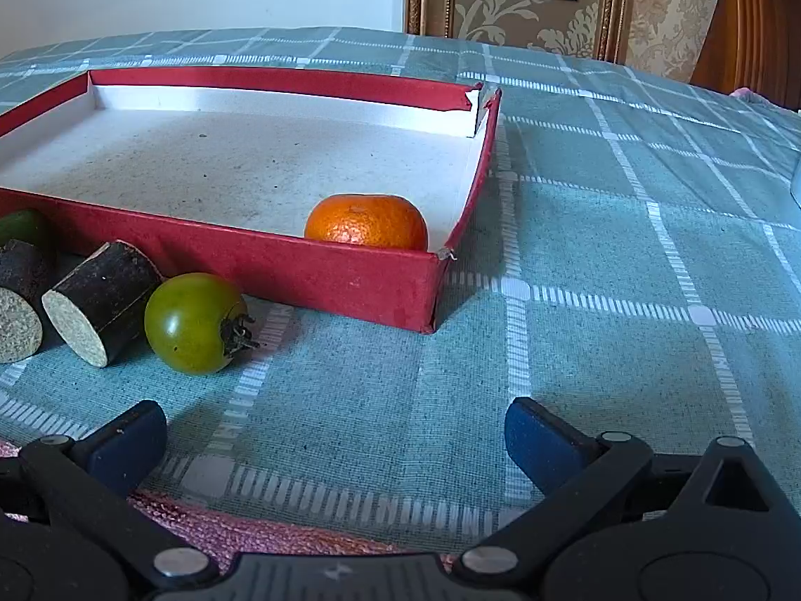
Keeping the red box seen at (187,163) where it is, which way must the tangerine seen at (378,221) be moved to reach it, right or left?
Left

The green tomato seen at (194,318): which way does the tangerine have to move to get there, right or left?
Left

When the tangerine is the comparison point, does the red box seen at (187,163) sit farther from the camera or closer to it?
Farther

Tell me whether the green tomato seen at (194,318) needs to go down or up in the image to reach the red box seen at (187,163).
Up

In terms of the image's left and right, which way does the red box seen at (187,163) go to reach the dark green fruit seen at (27,227)?
Left

quick one: in the image, would the green tomato seen at (194,318) go down or up to get to the dark green fruit seen at (27,227)?
Up

On the screen, which way vertically is the green tomato seen at (194,318) from the tangerine? Up or down?
Down

